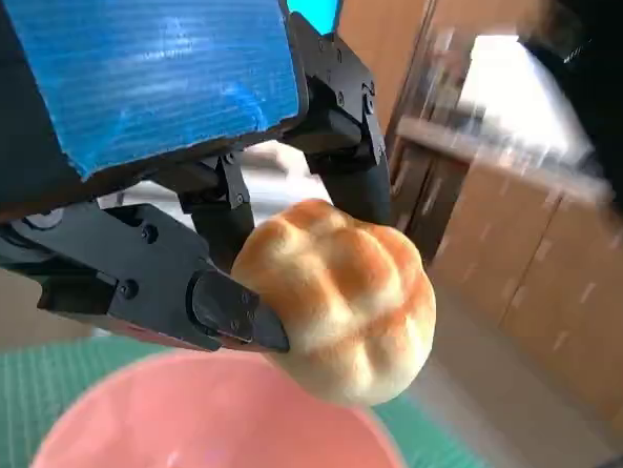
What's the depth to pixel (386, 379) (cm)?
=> 13.6
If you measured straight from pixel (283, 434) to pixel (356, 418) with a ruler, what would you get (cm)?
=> 5.8
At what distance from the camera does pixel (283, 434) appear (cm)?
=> 27.9
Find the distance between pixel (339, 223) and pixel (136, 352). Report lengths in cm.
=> 35.5
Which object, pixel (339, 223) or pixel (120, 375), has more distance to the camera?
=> pixel (120, 375)
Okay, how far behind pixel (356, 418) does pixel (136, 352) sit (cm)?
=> 16.4
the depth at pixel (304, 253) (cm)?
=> 13.8
